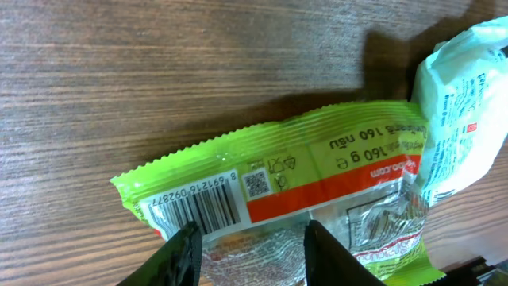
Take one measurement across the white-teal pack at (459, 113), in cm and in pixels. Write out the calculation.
Actual size ≈ 7.9 cm
Edge pixels: (459, 34), (459, 190)
Size in pixels = 190 − 34 = 156 px
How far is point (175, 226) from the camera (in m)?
0.093
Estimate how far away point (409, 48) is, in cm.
12.6
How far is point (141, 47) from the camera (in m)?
0.085
